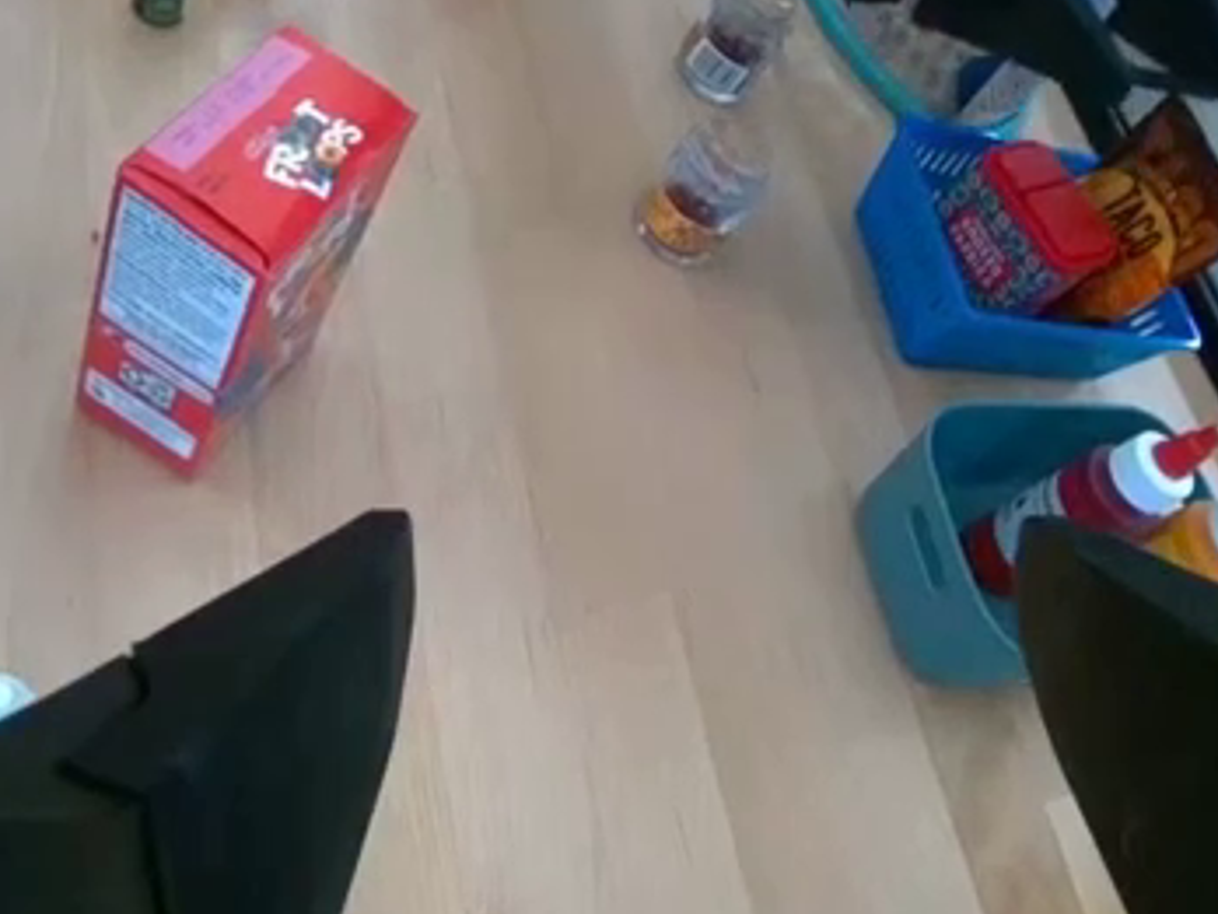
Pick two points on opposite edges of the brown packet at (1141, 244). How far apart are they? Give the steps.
True span ~ 6.3 cm
Edges: (1097, 174), (1168, 286)
Span in the image = sqrt((1168 - 1097)**2 + (286 - 174)**2) = 133 px
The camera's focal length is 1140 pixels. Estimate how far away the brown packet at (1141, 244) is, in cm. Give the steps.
Depth = focal length * true span / span in the image = 1140 * 6.3 / 133 = 54.0 cm
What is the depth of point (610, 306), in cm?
46.6
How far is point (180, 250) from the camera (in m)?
0.269
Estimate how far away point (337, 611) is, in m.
0.083
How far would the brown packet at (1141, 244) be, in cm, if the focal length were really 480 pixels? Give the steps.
Depth = focal length * true span / span in the image = 480 * 6.3 / 133 = 22.7 cm
